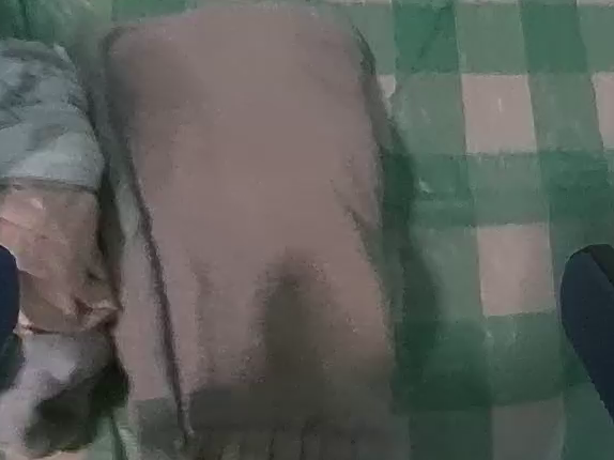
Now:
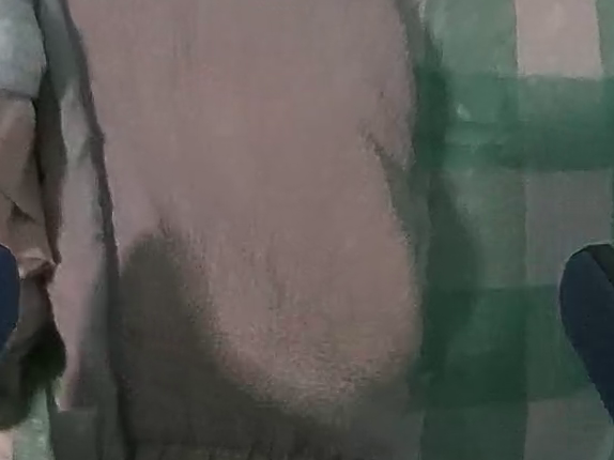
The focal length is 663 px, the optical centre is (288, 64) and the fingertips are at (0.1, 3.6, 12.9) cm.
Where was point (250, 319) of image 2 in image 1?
[268, 340]
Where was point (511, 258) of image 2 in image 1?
[470, 295]
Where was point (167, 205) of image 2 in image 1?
[201, 263]
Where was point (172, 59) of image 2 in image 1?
[199, 157]
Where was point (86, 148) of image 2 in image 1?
[138, 225]
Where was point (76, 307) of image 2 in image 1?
[138, 343]
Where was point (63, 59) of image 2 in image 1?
[116, 160]
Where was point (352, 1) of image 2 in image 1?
[332, 104]
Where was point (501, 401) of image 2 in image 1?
[470, 407]
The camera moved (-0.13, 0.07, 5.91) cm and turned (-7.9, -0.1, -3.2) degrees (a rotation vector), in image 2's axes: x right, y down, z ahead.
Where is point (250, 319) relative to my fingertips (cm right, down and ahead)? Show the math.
In image 1: (268, 340)
Lens distortion: too large to triangulate
Depth by eye ≈ 12.9 cm
Right of the camera ≈ -0.8 cm
Down from the camera ≈ 5.2 cm
Offset = (right, down, depth) − fingertips = (-0.8, 5.2, 12.9) − (0.1, 3.6, 12.9) = (-0.9, 1.6, 0.0) cm
Would closing now pinch that exact spot? maybe
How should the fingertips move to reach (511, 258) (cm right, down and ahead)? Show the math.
In image 1: (470, 295)
Lens distortion: large, but it has little effect on this depth
With the camera's turn undone = (470, 295) rotated by (7.9, 0.1, 3.2) degrees = (454, 206)
Shift in x = 454 − 511 = -57 px
Pixels from centre = 454 − 288 = 166 px
Depth = (focal length × move right − pixels from centre × move ahead) ÷ shift = (663 × (-0.13) − 166 × 5.91) ÷ (-57) = (-86.19 − 981.06) ÷ (-57) = -1067.25 ÷ (-57) = 18.7 cm
Right of the camera ≈ 6.8 cm
Down from the camera ≈ 5.9 cm
Offset = (right, down, depth) − fingertips = (6.8, 5.9, 18.7) − (0.1, 3.6, 12.9) = (6.7, 2.3, 5.8) cm
Would closing now pinch that exact spot? no
